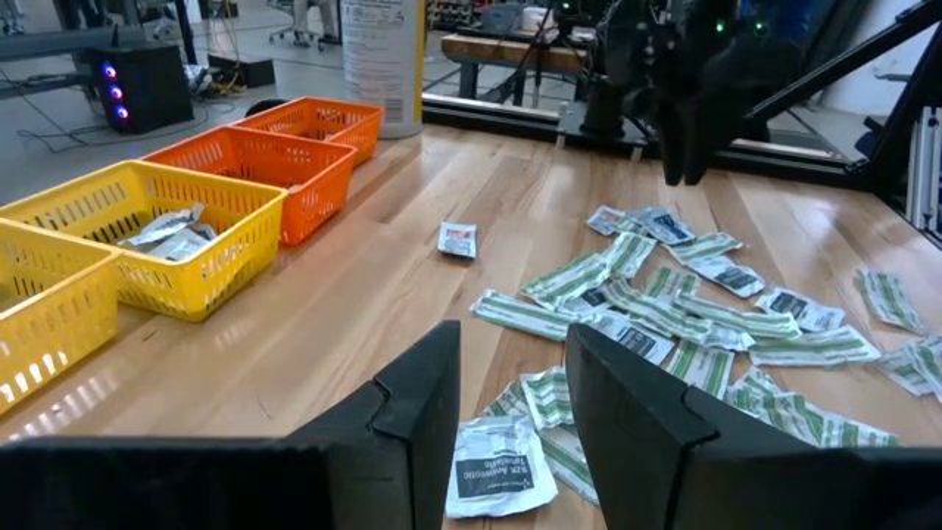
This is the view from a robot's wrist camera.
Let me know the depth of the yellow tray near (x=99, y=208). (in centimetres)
36.6
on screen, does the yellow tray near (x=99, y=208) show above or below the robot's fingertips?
above
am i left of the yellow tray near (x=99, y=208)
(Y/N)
N
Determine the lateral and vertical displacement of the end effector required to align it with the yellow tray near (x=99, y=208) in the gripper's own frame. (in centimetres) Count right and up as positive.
(-30.2, -2.5)
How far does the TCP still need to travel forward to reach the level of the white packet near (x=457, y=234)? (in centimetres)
32.9
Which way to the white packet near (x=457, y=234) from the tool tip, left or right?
left
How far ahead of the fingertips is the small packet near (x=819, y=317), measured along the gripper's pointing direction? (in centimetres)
23.9
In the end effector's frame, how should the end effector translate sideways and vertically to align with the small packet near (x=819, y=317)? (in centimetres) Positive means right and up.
(25.9, -10.6)
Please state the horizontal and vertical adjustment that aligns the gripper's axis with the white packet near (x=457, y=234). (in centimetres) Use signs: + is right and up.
(-2.7, -6.5)
